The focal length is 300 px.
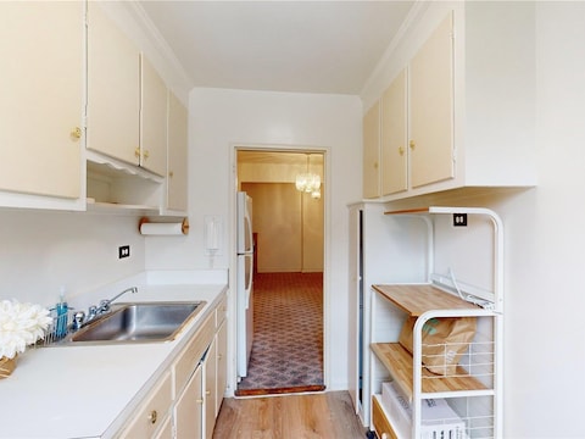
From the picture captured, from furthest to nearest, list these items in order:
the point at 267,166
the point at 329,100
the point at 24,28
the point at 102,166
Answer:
the point at 267,166
the point at 329,100
the point at 102,166
the point at 24,28

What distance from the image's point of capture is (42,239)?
140 centimetres

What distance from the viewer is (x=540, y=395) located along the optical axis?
42.5 inches

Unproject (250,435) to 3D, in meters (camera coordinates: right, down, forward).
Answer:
(-0.27, 1.41, 1.99)

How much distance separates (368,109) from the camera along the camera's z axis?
7.80 feet

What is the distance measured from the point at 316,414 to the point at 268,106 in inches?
95.6

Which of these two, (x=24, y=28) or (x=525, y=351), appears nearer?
(x=24, y=28)

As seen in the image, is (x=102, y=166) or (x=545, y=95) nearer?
(x=545, y=95)

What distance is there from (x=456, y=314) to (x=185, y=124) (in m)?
2.24

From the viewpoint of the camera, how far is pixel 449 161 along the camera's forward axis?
44.4 inches

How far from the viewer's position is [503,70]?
107 cm

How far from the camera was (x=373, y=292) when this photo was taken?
1926 millimetres

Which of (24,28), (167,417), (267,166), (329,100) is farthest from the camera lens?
(267,166)

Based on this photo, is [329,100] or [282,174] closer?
[329,100]

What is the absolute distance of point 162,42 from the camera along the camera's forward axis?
72.6 inches

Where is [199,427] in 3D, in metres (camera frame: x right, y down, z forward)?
(-0.47, 1.07, 1.59)

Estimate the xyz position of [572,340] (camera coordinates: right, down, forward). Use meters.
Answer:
(0.94, 0.41, 0.95)

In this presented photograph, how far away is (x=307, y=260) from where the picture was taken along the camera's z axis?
751 centimetres

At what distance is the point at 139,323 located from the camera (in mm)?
1852

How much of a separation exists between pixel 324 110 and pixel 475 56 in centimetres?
163

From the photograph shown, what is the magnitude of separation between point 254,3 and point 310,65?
2.20ft

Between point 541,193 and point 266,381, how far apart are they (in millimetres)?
2437

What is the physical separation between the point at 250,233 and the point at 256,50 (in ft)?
4.91
